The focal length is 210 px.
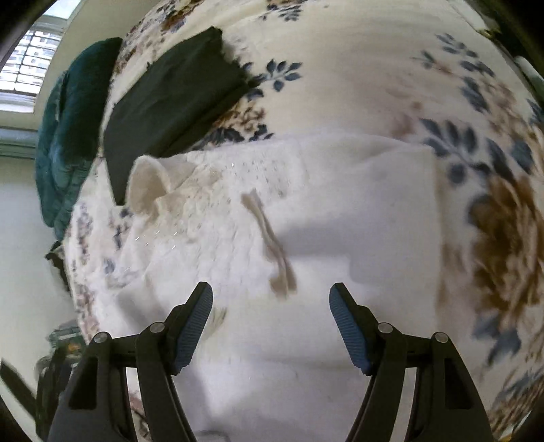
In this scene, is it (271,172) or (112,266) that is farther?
(112,266)

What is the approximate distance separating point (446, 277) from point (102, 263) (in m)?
0.56

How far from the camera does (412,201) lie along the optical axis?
0.13m

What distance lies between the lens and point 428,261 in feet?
0.41

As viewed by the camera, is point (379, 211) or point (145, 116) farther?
point (145, 116)

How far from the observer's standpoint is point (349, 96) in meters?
0.17

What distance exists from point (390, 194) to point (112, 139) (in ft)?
1.43

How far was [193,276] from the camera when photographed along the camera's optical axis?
210 mm

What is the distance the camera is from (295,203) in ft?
0.51

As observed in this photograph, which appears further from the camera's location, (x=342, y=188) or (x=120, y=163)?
(x=120, y=163)

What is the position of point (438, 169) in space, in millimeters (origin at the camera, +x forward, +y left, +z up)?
(134, -145, 54)

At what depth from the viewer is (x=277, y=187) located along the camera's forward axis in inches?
6.34

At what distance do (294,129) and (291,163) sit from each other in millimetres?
60

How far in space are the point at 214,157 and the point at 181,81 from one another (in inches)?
5.77

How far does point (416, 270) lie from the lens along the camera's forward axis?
0.13 m

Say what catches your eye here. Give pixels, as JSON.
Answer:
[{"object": "window", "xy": [30, 64]}]

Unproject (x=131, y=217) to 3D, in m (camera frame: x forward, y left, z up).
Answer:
(0.283, 0.225, 0.022)

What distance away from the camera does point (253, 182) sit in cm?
17.2
